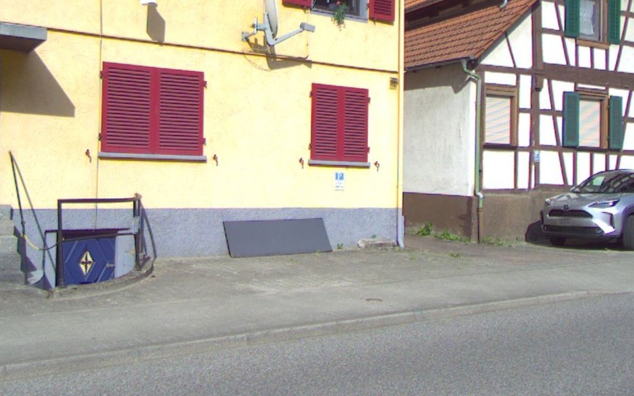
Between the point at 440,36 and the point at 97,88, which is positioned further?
the point at 440,36

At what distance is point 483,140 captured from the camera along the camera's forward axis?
592 inches

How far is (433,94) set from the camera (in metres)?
15.6

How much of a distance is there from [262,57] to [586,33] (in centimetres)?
966

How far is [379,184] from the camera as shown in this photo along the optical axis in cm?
1238

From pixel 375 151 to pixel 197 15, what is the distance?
4104 mm

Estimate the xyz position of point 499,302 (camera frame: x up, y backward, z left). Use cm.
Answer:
(-111, -781, -199)

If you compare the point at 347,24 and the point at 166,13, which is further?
the point at 347,24

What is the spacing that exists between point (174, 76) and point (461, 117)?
23.8 ft

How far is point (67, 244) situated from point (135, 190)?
1230mm

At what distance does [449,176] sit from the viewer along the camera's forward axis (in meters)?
15.2

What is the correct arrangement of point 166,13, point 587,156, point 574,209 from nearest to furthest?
1. point 166,13
2. point 574,209
3. point 587,156

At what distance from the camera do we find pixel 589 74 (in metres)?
16.8

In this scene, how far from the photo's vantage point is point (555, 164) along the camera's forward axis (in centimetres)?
1637

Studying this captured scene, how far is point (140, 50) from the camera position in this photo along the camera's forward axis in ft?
31.2

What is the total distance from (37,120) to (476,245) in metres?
8.87

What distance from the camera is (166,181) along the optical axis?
9.85m

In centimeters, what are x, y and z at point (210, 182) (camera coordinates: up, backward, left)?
(22, -1029, 169)

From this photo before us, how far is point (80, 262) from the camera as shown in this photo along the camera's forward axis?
9.32m

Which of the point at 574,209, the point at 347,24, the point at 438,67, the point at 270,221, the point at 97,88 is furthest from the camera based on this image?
the point at 438,67

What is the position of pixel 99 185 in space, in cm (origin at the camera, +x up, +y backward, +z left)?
(17, -922, 314)

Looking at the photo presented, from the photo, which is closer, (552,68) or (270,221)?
(270,221)

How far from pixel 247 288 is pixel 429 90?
30.5 feet
